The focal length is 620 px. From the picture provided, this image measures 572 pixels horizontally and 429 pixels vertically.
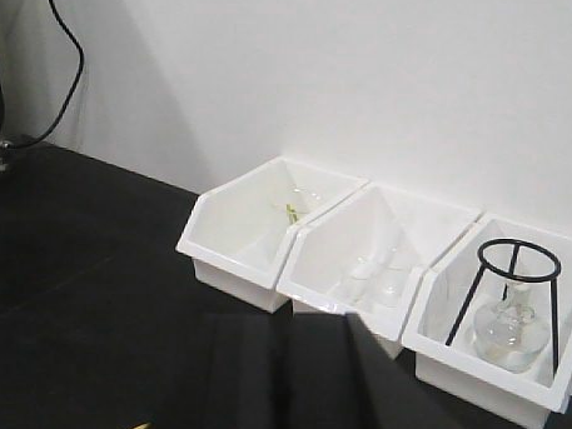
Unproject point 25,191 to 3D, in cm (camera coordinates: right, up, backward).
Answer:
(-44.6, 3.9, -105.7)

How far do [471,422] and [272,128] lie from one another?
1.623ft

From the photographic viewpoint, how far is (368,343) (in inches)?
4.08

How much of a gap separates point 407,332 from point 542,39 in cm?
34.4

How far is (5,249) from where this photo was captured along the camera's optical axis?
88.6 centimetres

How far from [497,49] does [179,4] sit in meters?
0.484

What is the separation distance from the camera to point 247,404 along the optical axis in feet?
0.281

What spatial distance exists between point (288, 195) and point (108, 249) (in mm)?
273

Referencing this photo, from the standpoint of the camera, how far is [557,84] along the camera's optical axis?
673mm

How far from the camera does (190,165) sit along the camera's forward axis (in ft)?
3.444

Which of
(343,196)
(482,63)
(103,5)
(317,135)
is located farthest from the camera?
(103,5)

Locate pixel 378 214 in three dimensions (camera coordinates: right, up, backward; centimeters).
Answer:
(12.5, 0.0, -84.0)

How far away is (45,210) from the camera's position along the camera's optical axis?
3.268ft

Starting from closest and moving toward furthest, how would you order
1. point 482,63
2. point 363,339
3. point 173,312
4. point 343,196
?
point 363,339
point 482,63
point 173,312
point 343,196

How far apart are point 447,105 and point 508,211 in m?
0.149

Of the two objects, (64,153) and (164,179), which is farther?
(64,153)

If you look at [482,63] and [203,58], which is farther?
[203,58]

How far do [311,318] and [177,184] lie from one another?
995 millimetres

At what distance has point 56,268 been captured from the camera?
84.2 cm

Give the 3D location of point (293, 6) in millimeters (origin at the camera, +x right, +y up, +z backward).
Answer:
(10, 279, -823)

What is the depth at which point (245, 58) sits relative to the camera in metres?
0.900

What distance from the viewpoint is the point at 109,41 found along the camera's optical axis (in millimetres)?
1049

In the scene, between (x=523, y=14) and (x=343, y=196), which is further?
(x=343, y=196)
